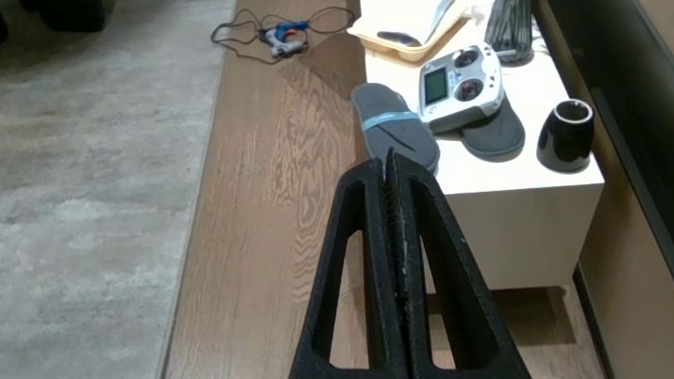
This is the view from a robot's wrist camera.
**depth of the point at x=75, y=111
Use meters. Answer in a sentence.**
The depth of the point at x=75, y=111 is 1.88 meters.

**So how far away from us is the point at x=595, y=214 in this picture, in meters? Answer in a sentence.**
The distance from the camera to the point at x=595, y=214 is 1.18 meters.

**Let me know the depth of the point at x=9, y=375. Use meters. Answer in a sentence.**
The depth of the point at x=9, y=375 is 1.27 meters.

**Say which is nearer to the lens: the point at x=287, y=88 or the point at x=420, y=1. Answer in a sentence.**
From the camera's viewpoint, the closer of the point at x=287, y=88 and the point at x=420, y=1 is the point at x=420, y=1.

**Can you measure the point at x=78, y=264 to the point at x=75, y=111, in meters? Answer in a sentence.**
The point at x=78, y=264 and the point at x=75, y=111 are 0.62 meters apart.

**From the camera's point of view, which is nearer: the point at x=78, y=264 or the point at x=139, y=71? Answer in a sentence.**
Of the point at x=78, y=264 and the point at x=139, y=71, the lower depth value goes to the point at x=78, y=264.

